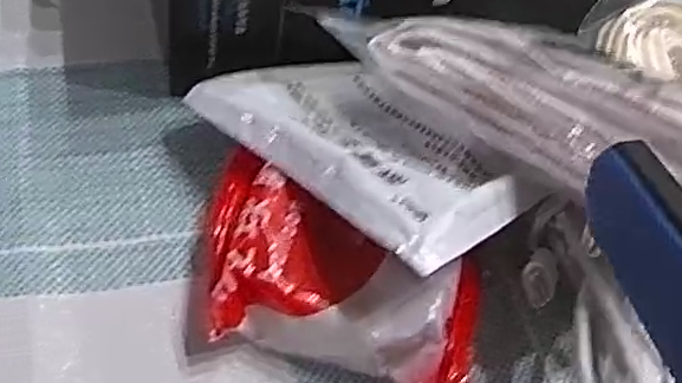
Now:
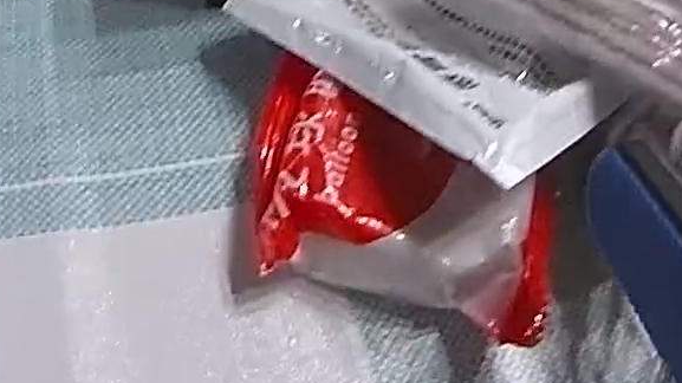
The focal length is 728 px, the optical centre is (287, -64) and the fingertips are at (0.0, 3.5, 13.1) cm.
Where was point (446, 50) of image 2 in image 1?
[384, 146]
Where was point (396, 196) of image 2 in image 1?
[332, 276]
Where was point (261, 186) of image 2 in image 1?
[213, 262]
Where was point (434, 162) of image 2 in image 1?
[366, 248]
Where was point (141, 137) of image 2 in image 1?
[107, 213]
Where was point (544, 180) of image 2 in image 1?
[471, 261]
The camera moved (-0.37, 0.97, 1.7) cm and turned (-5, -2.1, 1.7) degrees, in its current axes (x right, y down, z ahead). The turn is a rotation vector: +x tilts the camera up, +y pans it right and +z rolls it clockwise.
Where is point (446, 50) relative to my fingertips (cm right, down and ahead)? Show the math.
In image 1: (384, 146)
Lens distortion: small
With the camera's turn undone = (384, 146) rotated by (5, 2.1, -1.7) degrees = (414, 76)
Parallax in x = 414 - 446 = -32 px
Pixels from centre = 414 - 287 = 127 px
Depth = (focal length * move right - pixels from centre * move ahead) / parallax = (728 * (-0.37) - 127 * 1.7) / (-32) = (-269.36 - 215.9) / (-32) = -485.26 / (-32) = 15.2 cm
Right of the camera = (x - centre x) * depth / focal length = (446 - 287) * 15.2 / 728 = 3.3 cm
Down from the camera = (y - centre y) * depth / focal length = (50 - (-64)) * 15.2 / 728 = 2.4 cm
Offset = (right, down, depth) - fingertips = (3.3, 2.4, 15.2) - (0.0, 3.5, 13.1) = (3.3, -1.1, 2.1) cm
Between the fingers? no
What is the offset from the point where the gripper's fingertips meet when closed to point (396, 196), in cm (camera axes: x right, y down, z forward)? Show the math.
In image 1: (332, 276)
Lens distortion: significant, but it mostly cancels in the depth
With the camera's turn undone = (332, 276) rotated by (5, 2.1, -1.7) degrees = (366, 201)
Parallax in x = 366 - 396 = -30 px
Pixels from centre = 366 - 287 = 79 px
Depth = (focal length * move right - pixels from centre * move ahead) / parallax = (728 * (-0.37) - 79 * 1.7) / (-30) = (-269.36 - 134.3) / (-30) = -403.66 / (-30) = 13.5 cm
Right of the camera ~ 2.1 cm
Down from the camera ~ 5.1 cm
Offset = (right, down, depth) - fingertips = (2.1, 5.1, 13.5) - (0.0, 3.5, 13.1) = (2.1, 1.6, 0.4) cm
Between the fingers? maybe
